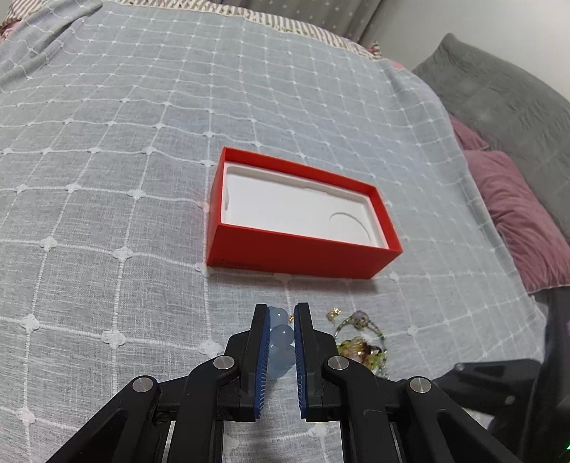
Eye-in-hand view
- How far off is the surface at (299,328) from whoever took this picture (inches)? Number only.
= 4
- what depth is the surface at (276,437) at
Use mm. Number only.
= 144
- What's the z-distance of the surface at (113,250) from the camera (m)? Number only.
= 0.18
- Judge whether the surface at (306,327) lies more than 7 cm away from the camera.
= Yes.
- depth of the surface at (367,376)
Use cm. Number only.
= 7
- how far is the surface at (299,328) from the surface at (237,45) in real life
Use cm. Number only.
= 77
